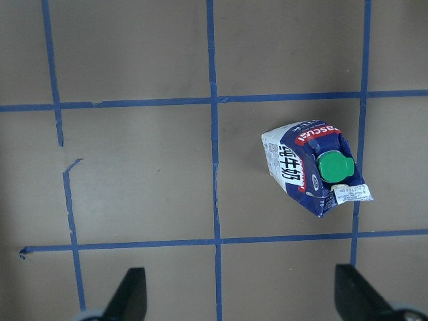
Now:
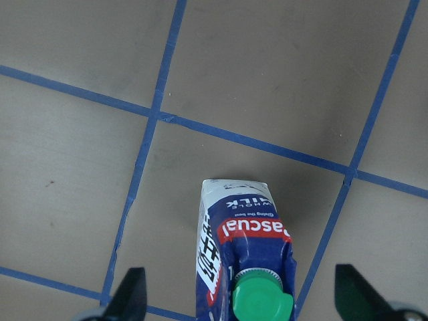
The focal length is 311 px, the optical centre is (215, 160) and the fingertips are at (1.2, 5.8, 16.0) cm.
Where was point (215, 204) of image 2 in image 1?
[284, 135]
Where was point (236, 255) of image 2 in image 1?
[312, 149]
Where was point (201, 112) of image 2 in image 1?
[245, 87]
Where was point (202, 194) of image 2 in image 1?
[265, 142]
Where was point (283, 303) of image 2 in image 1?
[348, 162]
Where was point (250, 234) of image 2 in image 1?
[316, 136]
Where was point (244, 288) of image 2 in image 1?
[324, 162]
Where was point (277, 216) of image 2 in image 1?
[327, 123]
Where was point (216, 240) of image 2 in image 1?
[296, 148]
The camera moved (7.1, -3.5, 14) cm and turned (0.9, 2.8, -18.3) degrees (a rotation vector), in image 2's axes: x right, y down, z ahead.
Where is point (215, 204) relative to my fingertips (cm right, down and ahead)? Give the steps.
Match in image 1: (284, 135)
Lens distortion: small
With the camera's turn undone = (284, 135) rotated by (-0.9, -2.8, 18.3) degrees = (272, 160)
Disparity in x = 272 - 215 = 57 px
Pixels from centre = 272 - 215 = 57 px
Depth = (focal length * move right - pixels from centre * move ahead) / disparity = (311 * 7.1 - 57 * 14) / 57 = (2208.1 - 798) / 57 = 1410.1 / 57 = 24.7 cm
Right of the camera = (x - centre x) * depth / focal length = (215 - 215) * 24.7 / 311 = 0.0 cm
Down from the camera = (y - centre y) * depth / focal length = (204 - 160) * 24.7 / 311 = 3.5 cm
Offset = (right, down, depth) - fingertips = (0.0, 3.5, 24.7) - (1.2, 5.8, 16.0) = (-1.2, -2.3, 8.7) cm
Between the fingers? no
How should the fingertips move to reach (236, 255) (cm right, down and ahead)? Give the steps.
Match in image 1: (312, 149)
Lens distortion: small
With the camera's turn undone = (312, 149) rotated by (-0.9, -2.8, 18.3) degrees = (294, 182)
Disparity in y = 182 - 255 = -73 px
Pixels from centre = 182 - 160 = 22 px
Depth = (focal length * move down - pixels from centre * move ahead) / disparity = (311 * (-3.5) - 22 * 14) / (-73) = (-1088.5 - 308) / (-73) = -1396.5 / (-73) = 19.1 cm
Right of the camera = (x - centre x) * depth / focal length = (236 - 215) * 19.1 / 311 = 1.3 cm
Down from the camera = (y - centre y) * depth / focal length = (255 - 160) * 19.1 / 311 = 5.8 cm
Offset = (right, down, depth) - fingertips = (1.3, 5.8, 19.1) - (1.2, 5.8, 16.0) = (0.1, 0.0, 3.1) cm
Between the fingers? no
